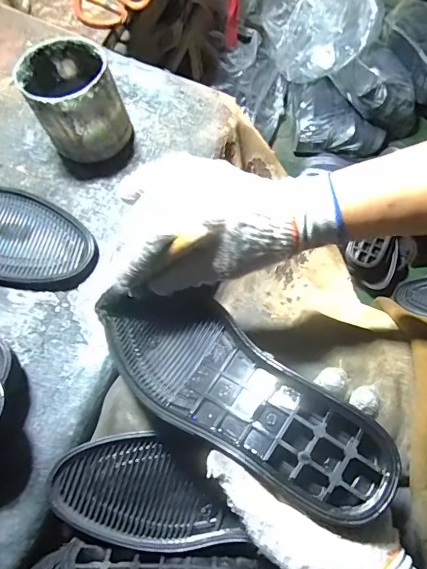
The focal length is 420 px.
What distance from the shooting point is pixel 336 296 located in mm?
562

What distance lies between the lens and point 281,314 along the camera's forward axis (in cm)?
52.5

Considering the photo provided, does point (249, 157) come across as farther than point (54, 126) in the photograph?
Yes

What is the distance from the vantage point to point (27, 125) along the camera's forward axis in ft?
1.814

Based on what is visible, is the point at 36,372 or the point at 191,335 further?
the point at 36,372

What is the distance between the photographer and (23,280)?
0.448 meters

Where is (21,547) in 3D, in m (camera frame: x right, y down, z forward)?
(-0.157, 0.220, 0.348)

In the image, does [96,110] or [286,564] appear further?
[96,110]

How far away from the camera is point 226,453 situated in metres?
0.282

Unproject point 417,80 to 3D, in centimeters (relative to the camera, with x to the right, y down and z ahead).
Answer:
(54.1, -52.8, 109.3)

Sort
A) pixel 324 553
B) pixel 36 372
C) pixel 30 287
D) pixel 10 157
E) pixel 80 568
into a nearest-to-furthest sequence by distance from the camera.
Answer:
pixel 324 553
pixel 80 568
pixel 36 372
pixel 30 287
pixel 10 157

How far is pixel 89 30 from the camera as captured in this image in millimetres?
673

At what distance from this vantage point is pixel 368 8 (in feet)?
3.377

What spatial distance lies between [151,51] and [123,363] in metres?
0.752

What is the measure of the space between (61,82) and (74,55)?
1.42 inches

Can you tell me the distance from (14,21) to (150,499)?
639 mm

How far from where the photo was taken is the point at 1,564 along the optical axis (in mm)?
339

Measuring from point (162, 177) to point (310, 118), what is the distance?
853mm

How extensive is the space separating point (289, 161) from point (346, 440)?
97.2 centimetres

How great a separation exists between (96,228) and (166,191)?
0.145 m

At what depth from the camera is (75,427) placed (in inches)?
15.16

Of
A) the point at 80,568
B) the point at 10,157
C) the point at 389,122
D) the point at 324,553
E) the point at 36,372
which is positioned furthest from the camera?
the point at 389,122

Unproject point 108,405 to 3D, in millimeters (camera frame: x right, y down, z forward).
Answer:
(-96, 115, 396)
